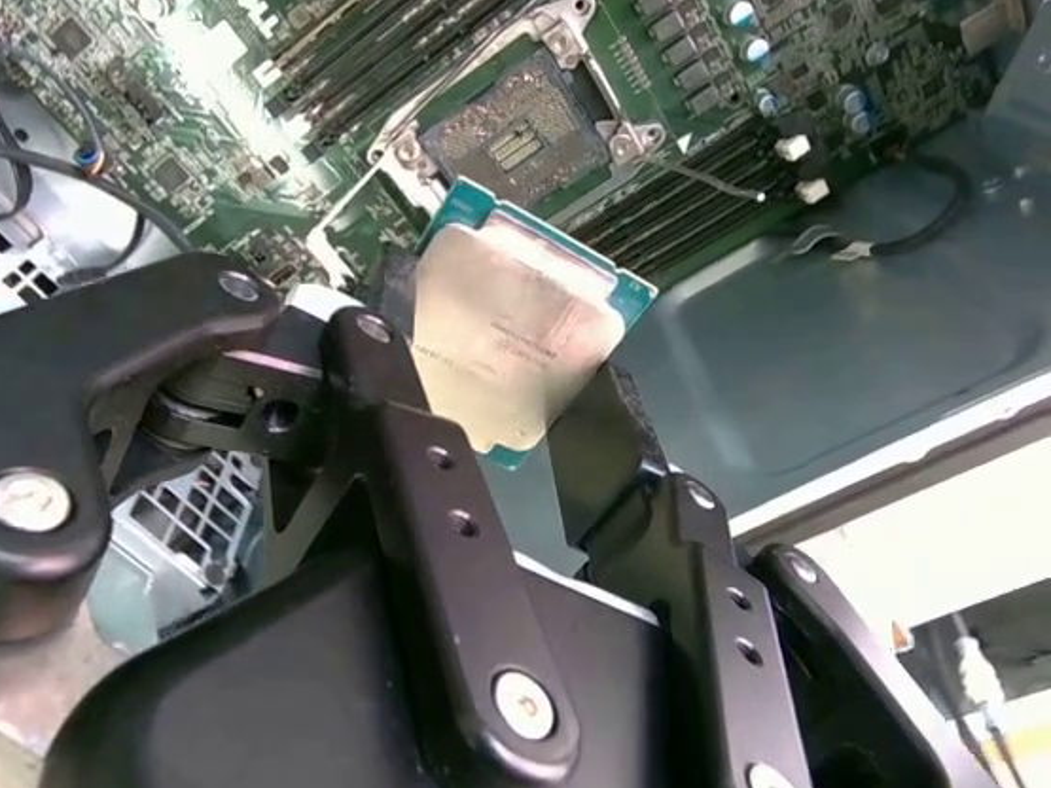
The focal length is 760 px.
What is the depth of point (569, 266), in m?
0.140
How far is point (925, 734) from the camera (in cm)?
8.7
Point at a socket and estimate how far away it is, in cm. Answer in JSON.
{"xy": [521, 124], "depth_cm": 29.2}
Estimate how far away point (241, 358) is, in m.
0.101
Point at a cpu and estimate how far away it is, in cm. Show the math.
Pixel: (517, 326)
Opposite edges: (414, 279), (586, 380)
Span in pixels = sqrt((586 - 414)^2 + (380 - 279)^2) = 199 px
True span ≈ 4.0 cm
Depth = focal length * true span / span in pixels = 760 * 4.0 / 199 = 15.3 cm
